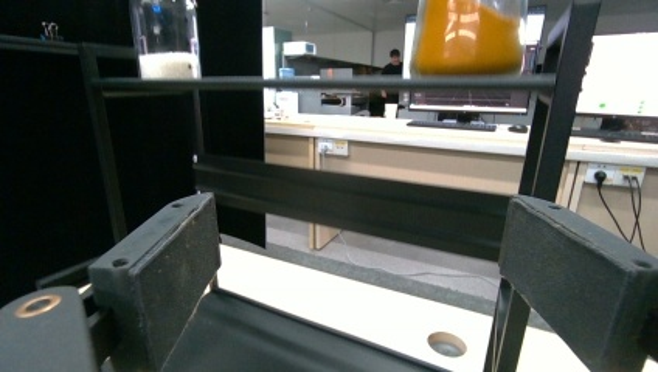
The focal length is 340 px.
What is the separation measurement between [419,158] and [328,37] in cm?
465.1

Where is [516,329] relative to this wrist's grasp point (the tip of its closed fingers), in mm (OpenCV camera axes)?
(89, 69, 64)

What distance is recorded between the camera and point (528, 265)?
3.53 inches

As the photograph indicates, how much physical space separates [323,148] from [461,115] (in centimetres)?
76.9

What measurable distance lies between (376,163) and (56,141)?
4.120 feet

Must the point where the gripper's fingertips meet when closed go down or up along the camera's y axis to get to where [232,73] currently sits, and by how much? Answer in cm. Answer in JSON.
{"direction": "up", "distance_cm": 46.6}

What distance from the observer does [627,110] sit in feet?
4.884

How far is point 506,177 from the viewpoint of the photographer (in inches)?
54.81

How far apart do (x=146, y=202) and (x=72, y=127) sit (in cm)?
41.6

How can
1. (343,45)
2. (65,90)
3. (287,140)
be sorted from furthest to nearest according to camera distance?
(343,45)
(287,140)
(65,90)

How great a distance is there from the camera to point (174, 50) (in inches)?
12.48

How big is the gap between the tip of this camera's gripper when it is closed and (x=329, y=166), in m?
1.693

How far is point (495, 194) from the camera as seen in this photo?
0.253m

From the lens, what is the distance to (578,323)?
73 mm

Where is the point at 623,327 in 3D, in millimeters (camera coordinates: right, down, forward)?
(56, 27, 64)

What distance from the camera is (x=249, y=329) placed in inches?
15.52

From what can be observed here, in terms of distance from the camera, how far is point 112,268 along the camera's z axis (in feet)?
0.200

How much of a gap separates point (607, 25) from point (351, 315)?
5.946 meters

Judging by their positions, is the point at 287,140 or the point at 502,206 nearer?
the point at 502,206

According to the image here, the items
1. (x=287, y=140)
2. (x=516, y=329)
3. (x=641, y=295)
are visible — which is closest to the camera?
(x=641, y=295)

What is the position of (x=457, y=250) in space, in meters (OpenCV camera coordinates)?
(0.106, 0.053, 0.278)

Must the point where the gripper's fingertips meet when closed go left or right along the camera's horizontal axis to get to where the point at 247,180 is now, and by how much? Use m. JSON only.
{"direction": "left", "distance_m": 0.095}

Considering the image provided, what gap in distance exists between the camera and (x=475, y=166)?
144.0cm

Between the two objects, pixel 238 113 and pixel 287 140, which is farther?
pixel 287 140

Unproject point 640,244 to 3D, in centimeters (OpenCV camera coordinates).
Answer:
(116.2, 21.6, 125.3)

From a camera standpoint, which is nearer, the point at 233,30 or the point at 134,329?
the point at 134,329

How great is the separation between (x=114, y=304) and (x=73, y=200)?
4.519ft
